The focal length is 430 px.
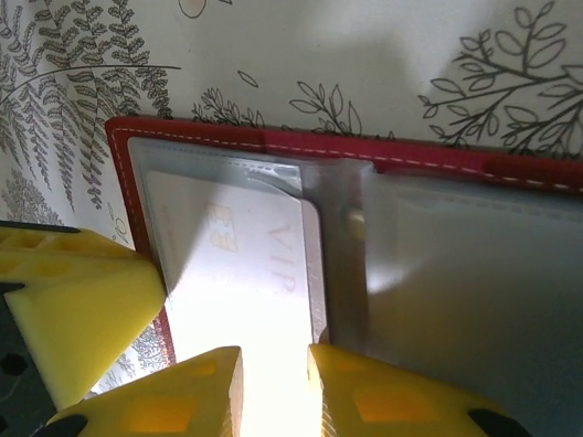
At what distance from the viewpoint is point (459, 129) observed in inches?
2.63

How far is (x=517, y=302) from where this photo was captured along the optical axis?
66 millimetres

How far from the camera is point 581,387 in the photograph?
6.6 cm

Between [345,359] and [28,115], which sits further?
[28,115]

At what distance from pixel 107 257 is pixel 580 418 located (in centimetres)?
11.4

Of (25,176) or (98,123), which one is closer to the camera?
(98,123)

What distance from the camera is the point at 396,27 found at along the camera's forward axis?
66 millimetres

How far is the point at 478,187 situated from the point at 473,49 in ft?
0.065

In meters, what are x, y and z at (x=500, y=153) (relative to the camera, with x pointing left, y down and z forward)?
(-0.031, -0.010, 0.065)

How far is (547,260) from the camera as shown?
61 millimetres

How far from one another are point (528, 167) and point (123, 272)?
0.100m

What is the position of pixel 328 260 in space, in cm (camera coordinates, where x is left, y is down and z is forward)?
(-0.7, 0.8, 8.6)

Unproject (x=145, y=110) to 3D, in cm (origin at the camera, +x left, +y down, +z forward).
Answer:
(4.0, -2.9, 11.4)

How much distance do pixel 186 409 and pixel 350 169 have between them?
4.7 centimetres

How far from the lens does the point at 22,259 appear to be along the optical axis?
0.114 metres

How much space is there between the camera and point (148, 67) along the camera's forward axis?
0.347ft

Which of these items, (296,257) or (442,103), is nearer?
(442,103)

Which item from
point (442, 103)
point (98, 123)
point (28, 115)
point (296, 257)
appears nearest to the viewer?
point (442, 103)

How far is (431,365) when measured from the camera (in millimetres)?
81

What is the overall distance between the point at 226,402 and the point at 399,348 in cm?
3.4

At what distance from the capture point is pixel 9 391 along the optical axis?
0.103m

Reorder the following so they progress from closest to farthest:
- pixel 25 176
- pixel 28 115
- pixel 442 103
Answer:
pixel 442 103, pixel 28 115, pixel 25 176

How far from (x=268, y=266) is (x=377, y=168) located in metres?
0.035
